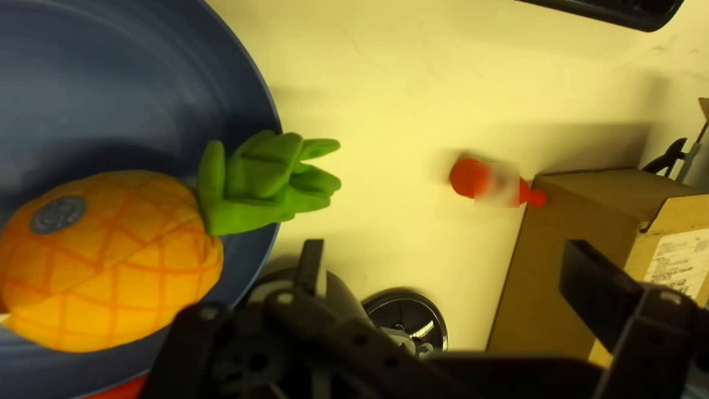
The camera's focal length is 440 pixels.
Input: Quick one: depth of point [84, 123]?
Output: ~231 mm
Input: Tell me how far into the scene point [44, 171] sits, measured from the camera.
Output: ~231 mm
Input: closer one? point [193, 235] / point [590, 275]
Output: point [590, 275]
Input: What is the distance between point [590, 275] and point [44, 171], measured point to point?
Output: ~257 mm
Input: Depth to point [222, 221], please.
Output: ~211 mm
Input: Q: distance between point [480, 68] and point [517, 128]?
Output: ~77 mm
